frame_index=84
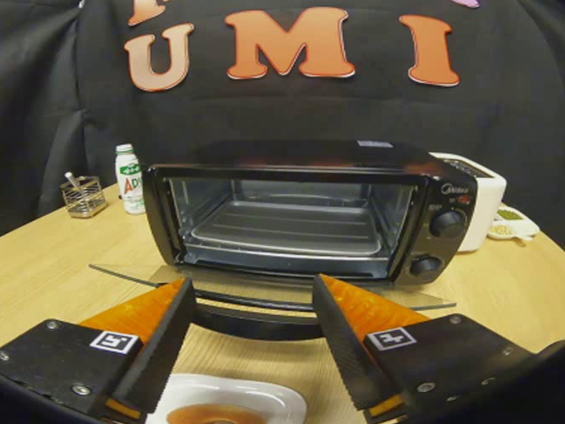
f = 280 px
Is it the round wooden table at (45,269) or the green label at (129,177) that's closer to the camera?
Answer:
the round wooden table
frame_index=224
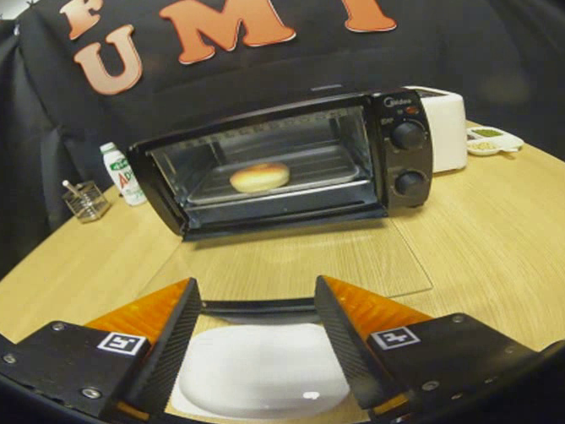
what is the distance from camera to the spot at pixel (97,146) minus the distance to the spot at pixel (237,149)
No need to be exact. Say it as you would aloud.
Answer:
four hundred two millimetres
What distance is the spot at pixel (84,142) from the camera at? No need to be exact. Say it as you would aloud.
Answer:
eight hundred ninety-two millimetres
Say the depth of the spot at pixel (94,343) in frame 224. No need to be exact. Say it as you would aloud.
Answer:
sixty-six millimetres
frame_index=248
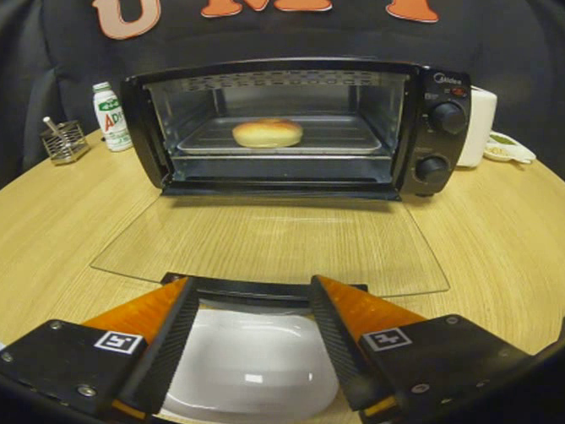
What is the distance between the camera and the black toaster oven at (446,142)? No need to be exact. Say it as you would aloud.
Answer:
two hundred thirty-two millimetres
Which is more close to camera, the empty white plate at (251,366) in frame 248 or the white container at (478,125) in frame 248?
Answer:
the empty white plate
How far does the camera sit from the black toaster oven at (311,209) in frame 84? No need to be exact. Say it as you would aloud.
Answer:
four hundred forty-two millimetres
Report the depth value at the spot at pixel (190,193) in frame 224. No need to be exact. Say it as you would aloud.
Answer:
three hundred eighty-four millimetres
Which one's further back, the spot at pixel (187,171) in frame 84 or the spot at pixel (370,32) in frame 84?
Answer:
the spot at pixel (370,32) in frame 84
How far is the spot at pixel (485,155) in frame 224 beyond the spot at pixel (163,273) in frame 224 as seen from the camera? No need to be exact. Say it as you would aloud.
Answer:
sixty-nine millimetres
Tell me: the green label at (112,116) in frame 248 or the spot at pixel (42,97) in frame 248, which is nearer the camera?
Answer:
the green label at (112,116) in frame 248
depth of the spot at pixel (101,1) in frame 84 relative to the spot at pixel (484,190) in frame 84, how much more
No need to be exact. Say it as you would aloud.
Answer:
two hundred fifty-six millimetres
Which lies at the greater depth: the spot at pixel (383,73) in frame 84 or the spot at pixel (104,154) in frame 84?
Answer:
the spot at pixel (104,154) in frame 84
